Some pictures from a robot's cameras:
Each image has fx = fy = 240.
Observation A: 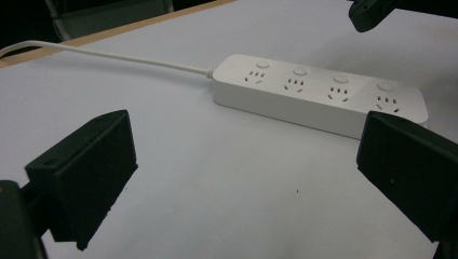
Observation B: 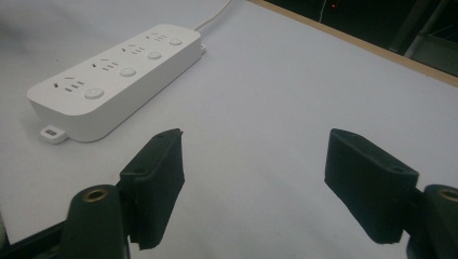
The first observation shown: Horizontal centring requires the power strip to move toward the left.
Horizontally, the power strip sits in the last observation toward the left.
